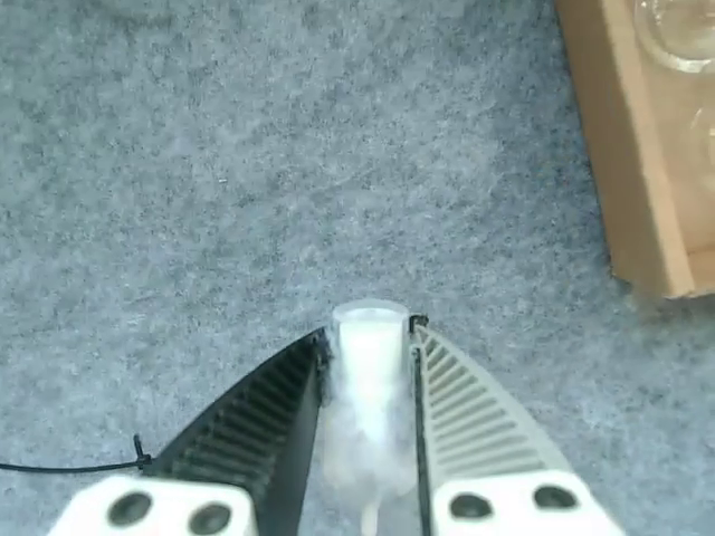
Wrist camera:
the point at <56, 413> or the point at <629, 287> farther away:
The point at <56, 413>.
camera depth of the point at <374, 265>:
7.1 inches.
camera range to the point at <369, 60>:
6.6 inches.
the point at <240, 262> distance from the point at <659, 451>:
6.4 inches.
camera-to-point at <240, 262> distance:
7.3 inches.
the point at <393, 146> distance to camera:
6.8 inches.
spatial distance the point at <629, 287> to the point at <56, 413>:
8.8 inches.
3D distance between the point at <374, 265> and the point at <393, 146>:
1.6 inches.
